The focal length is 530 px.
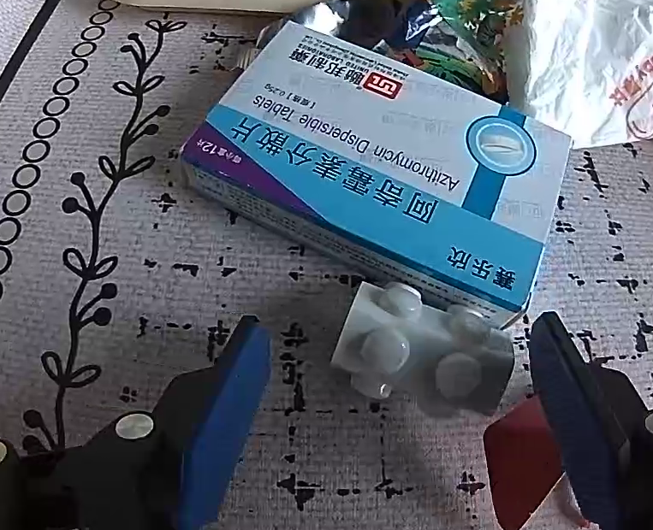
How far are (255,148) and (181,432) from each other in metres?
0.09

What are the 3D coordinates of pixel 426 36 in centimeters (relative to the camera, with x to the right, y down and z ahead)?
(3.3, -7.7, 16.4)

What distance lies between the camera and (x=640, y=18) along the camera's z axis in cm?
14.6

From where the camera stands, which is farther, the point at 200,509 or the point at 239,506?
the point at 239,506

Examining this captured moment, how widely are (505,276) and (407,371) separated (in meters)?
0.04

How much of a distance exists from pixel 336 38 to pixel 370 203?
6.3cm

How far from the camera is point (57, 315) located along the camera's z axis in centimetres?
13.9

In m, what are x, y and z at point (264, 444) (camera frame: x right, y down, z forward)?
(-0.017, 0.046, 0.128)

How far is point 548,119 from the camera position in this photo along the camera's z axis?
0.520ft

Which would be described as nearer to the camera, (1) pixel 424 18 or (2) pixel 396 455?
(2) pixel 396 455

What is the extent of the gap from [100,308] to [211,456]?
76 millimetres

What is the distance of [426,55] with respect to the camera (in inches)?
6.56

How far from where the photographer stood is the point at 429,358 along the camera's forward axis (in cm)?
11.8

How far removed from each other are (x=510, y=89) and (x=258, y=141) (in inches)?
3.44

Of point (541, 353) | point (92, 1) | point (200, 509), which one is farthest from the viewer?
point (92, 1)

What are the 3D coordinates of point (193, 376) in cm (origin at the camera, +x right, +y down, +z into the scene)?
(-2.6, 2.2, 9.9)

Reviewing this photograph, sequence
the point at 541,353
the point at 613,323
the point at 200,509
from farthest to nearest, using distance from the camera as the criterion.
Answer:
the point at 613,323
the point at 541,353
the point at 200,509

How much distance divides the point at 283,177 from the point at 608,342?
110 mm

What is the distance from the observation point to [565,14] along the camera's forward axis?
0.15m

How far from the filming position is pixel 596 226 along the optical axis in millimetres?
167

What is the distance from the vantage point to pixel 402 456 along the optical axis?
5.08 inches

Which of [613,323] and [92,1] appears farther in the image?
[92,1]

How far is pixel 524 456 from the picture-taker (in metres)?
0.11
